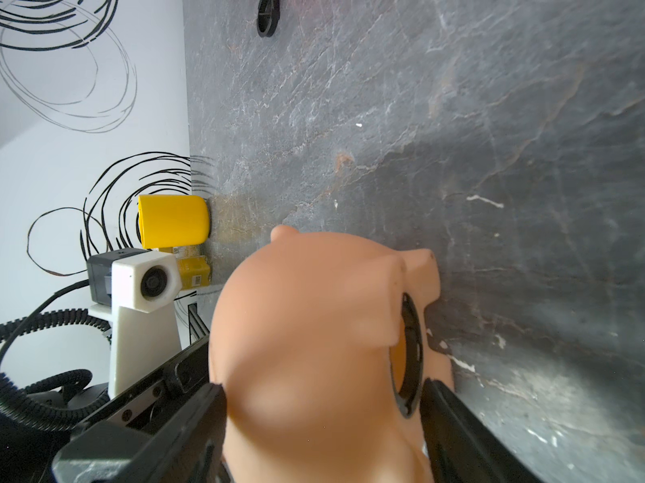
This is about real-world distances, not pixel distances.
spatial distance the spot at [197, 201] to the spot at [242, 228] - 6 inches
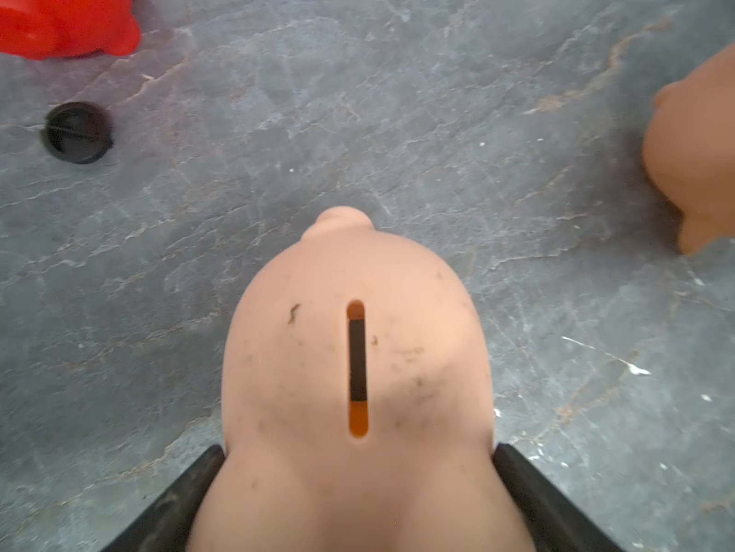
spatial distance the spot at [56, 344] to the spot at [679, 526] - 16 inches
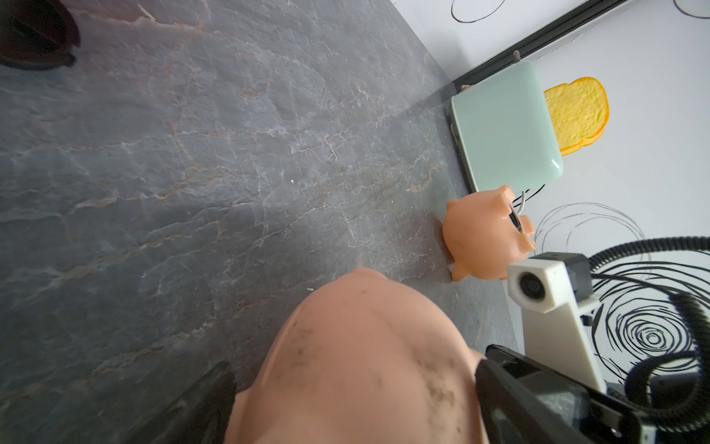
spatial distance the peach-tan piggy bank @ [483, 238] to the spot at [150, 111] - 13 inches
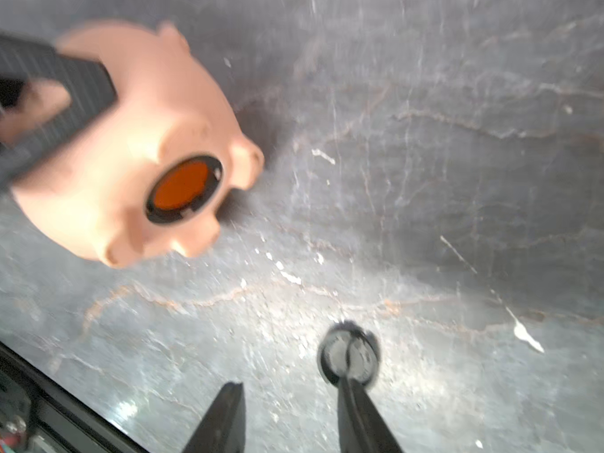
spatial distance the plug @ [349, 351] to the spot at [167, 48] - 7 inches
